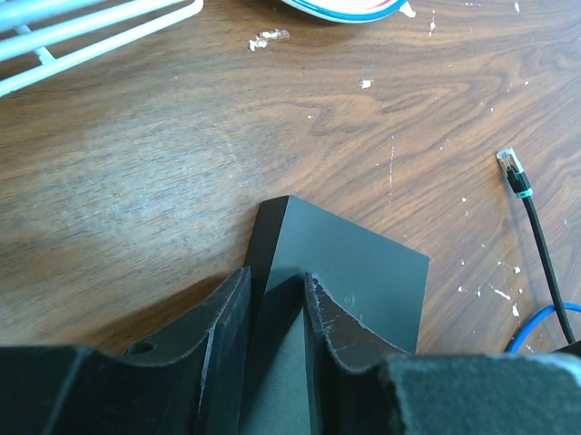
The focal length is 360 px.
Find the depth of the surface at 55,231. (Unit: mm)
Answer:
Approximately 124 millimetres.
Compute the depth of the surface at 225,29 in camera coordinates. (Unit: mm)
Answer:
Roughly 166 millimetres.
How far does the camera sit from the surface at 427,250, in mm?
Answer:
About 239 millimetres from the camera.
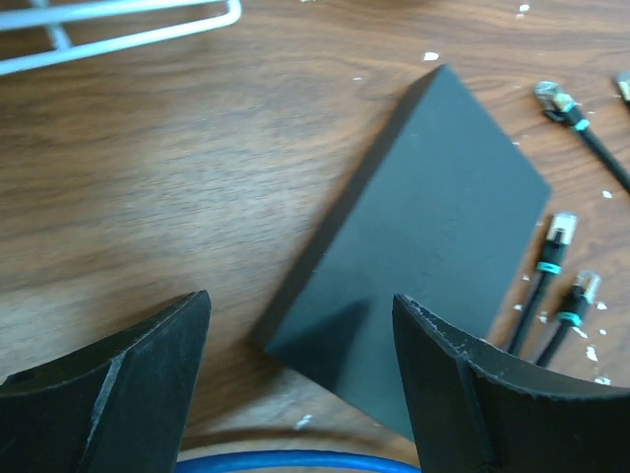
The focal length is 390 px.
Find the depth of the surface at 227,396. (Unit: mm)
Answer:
Approximately 160 millimetres.
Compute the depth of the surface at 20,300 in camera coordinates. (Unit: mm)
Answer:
Roughly 131 millimetres.
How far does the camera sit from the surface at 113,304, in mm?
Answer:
About 143 millimetres from the camera.
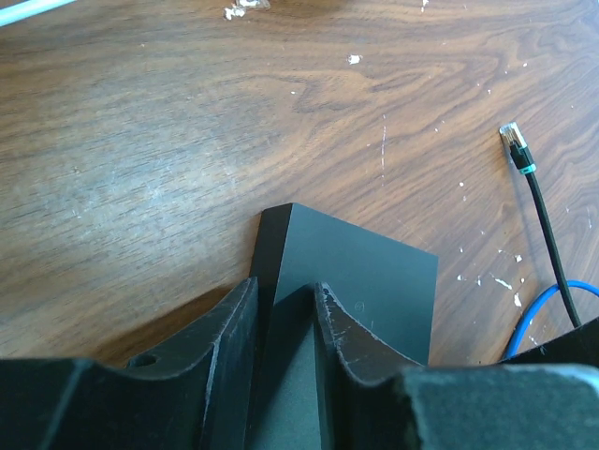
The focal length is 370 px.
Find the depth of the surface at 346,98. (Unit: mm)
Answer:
Approximately 205 millimetres.
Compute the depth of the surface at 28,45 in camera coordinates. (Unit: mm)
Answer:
Roughly 122 millimetres.
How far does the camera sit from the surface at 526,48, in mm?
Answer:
About 350 millimetres from the camera.
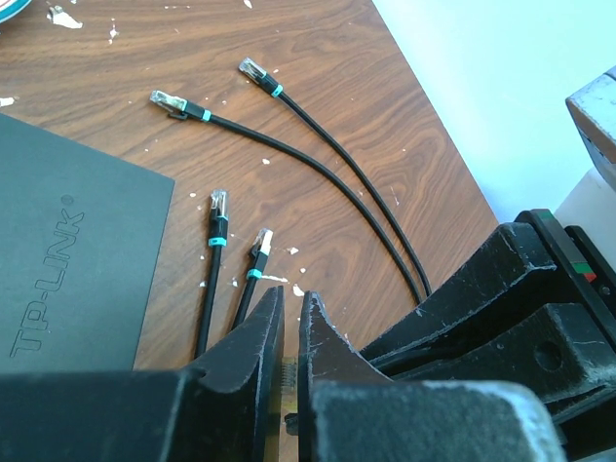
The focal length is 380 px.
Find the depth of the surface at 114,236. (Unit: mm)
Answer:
Approximately 218 millimetres.
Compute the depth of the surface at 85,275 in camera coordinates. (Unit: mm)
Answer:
Roughly 203 millimetres.
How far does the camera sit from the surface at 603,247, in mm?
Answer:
About 123 millimetres from the camera.
